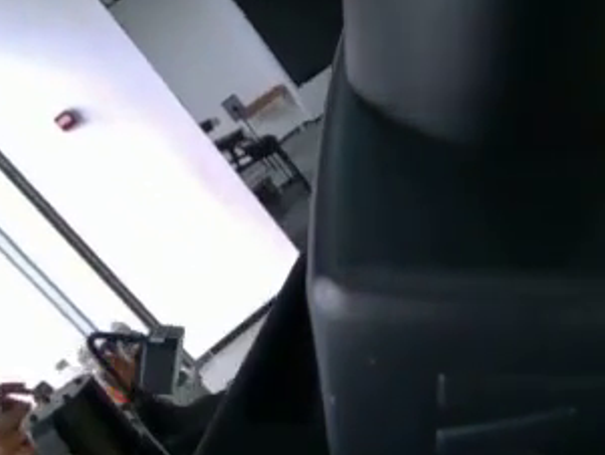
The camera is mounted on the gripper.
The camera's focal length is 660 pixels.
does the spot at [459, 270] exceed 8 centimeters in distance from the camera no
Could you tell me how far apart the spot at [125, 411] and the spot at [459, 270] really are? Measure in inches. Straight line: 19.6 inches.
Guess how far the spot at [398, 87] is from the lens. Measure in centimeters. Approximately 6.1 centimeters.
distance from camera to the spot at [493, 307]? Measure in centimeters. Close to 4.9 centimeters.
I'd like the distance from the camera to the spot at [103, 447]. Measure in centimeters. The spot at [103, 447] sits about 49.8 centimeters away.
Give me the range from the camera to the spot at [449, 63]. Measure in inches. I'd say 2.2 inches.
